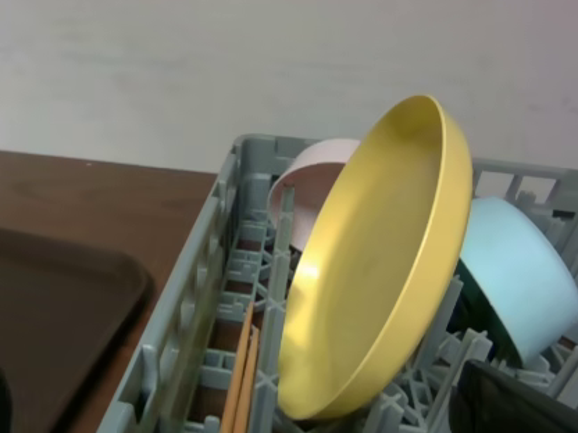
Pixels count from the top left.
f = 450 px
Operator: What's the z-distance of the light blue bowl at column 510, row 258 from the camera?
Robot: 26.6 centimeters.
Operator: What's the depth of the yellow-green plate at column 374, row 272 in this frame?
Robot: 26.9 centimeters.
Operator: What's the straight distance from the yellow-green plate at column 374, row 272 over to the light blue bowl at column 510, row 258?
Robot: 8.1 centimeters.
